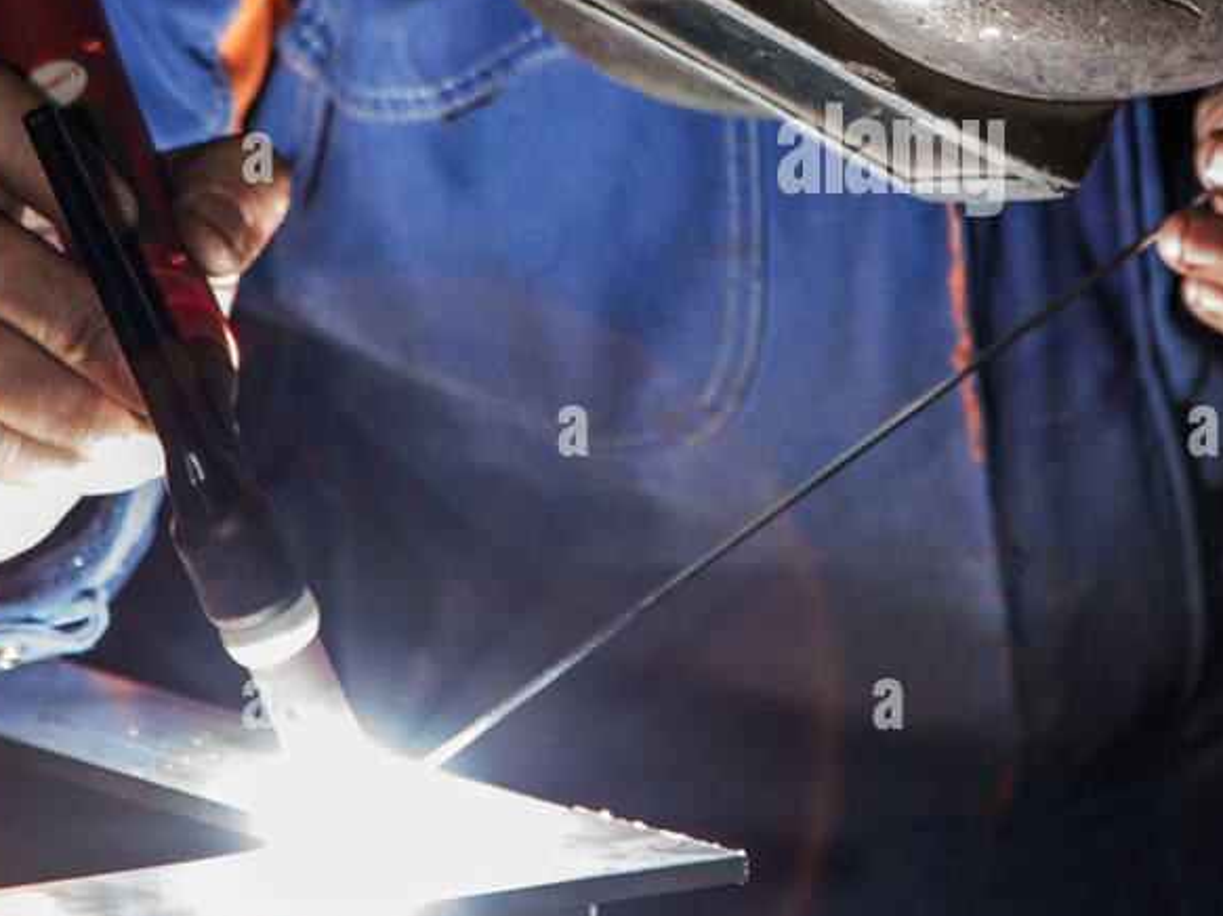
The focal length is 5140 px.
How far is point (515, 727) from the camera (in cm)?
156.8
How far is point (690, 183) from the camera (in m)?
1.49
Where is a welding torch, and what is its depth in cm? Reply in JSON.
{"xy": [141, 282], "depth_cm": 126.5}
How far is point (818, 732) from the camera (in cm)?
154.2
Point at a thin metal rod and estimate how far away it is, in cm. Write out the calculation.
Position in the image: (786, 498)
Opposite edges: (419, 761), (1161, 225)
Size in the image = √((1161 − 419)² + (761 − 225)²) = 915 px
True size ≈ 23.3 cm
Distance from the camera = focal length × true size / size in the image = 5140 × 23.3 / 915 = 130.9 cm
